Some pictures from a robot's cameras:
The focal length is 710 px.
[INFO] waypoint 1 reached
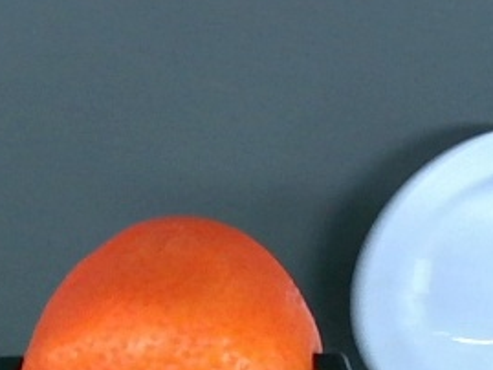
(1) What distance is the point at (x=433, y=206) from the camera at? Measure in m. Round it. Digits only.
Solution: 0.45
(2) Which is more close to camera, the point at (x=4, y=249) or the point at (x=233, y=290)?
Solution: point at (x=233, y=290)
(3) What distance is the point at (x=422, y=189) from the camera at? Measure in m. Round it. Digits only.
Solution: 0.44
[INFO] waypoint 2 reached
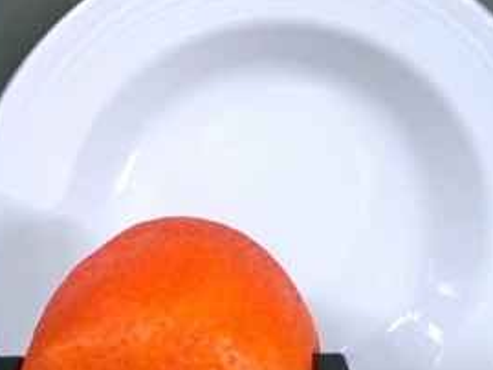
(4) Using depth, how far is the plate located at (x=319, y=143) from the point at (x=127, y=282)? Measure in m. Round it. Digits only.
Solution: 0.15
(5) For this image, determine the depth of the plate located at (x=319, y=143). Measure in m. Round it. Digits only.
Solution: 0.27
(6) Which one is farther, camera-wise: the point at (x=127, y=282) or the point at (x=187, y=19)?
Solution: point at (x=187, y=19)
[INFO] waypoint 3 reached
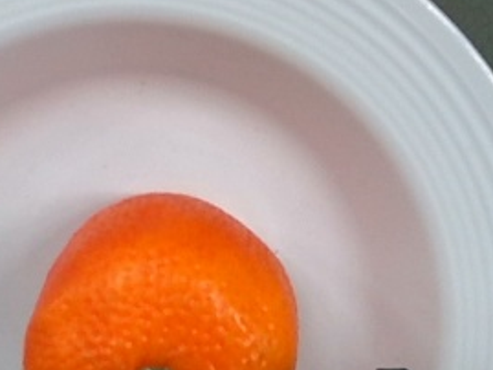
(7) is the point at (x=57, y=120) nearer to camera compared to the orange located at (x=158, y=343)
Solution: No
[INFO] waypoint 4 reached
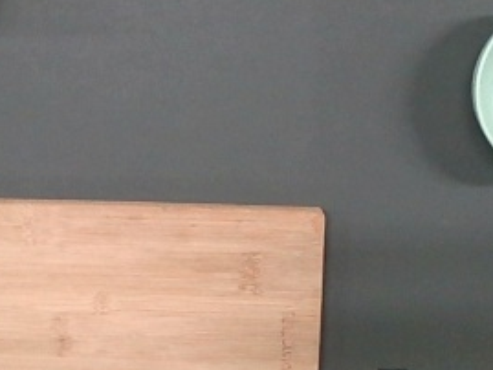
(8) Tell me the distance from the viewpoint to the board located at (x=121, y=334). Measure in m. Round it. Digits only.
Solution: 0.59
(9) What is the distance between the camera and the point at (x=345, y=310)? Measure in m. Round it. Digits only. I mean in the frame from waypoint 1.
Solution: 0.50
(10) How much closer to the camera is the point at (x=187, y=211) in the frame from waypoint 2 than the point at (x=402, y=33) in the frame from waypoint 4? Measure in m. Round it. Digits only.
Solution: 0.29
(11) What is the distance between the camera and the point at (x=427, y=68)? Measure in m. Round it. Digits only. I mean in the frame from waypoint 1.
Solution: 0.45
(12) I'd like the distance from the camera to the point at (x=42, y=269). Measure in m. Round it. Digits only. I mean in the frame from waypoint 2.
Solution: 0.25
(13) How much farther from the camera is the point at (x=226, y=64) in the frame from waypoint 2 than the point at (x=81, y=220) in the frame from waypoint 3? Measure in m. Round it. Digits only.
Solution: 0.07
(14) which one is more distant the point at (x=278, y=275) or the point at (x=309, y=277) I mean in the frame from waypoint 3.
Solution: point at (x=309, y=277)
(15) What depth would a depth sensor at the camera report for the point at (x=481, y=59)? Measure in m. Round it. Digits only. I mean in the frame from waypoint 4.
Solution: 0.52
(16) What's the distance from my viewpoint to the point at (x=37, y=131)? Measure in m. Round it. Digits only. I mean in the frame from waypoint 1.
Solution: 0.43
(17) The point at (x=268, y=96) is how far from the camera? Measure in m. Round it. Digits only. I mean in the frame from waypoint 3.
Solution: 0.18
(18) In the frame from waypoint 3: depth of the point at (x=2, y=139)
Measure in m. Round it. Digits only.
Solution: 0.18
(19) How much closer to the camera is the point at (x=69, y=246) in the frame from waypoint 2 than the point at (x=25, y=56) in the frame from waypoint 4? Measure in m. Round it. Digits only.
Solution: 0.30
